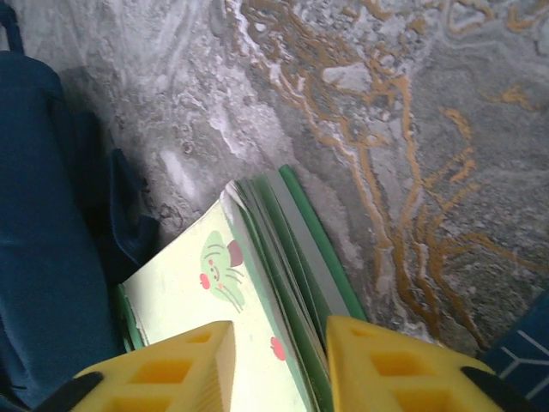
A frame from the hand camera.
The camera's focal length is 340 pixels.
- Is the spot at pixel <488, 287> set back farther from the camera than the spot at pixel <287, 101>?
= no
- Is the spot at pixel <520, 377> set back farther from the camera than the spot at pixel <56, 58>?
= no
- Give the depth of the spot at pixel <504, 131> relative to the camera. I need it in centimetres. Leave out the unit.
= 7.5
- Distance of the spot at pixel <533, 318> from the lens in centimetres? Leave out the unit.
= 7.5
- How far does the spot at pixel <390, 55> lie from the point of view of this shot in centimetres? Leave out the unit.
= 8.9
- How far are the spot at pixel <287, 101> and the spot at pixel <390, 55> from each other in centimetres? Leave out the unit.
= 3.7
